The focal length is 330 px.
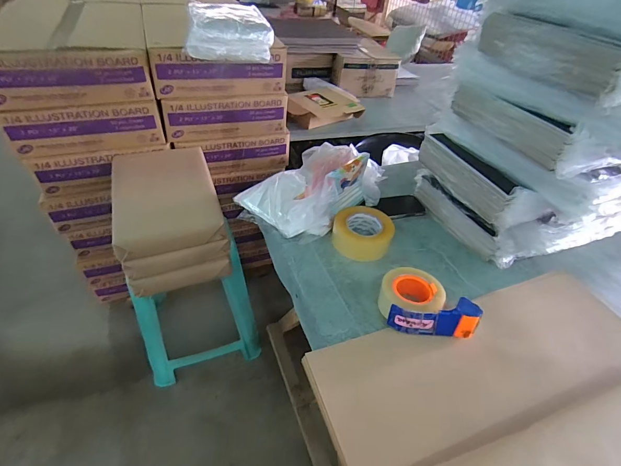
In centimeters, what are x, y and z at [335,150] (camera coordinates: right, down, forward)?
(6.0, -19.6, 78.3)

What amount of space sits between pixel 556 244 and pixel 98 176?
1281 millimetres

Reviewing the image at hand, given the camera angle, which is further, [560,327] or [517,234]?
[517,234]

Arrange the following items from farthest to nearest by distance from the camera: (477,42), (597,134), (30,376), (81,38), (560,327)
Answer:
(30,376), (81,38), (477,42), (560,327), (597,134)

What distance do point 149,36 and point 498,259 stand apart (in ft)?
3.718

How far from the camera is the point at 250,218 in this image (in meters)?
0.824

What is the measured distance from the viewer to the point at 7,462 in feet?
3.687

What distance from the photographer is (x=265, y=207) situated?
0.798 metres

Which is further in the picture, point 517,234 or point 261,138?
point 261,138

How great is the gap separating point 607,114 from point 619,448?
0.461 m

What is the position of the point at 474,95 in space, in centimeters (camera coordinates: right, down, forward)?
(33.6, -28.2, 67.3)

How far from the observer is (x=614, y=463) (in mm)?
394

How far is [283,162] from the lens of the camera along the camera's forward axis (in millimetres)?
1308

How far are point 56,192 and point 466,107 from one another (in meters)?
1.213

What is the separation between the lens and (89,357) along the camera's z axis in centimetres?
144.9

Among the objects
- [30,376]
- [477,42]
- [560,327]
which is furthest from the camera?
[30,376]

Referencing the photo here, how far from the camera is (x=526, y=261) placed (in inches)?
29.86

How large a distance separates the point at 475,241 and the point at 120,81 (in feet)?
3.443

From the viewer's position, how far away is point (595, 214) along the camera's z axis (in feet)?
1.905

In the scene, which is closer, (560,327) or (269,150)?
(560,327)

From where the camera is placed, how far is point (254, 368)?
1.344 metres

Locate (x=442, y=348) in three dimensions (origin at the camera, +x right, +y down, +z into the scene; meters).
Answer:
(0.232, 0.203, 0.577)

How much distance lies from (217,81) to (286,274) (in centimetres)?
71.2
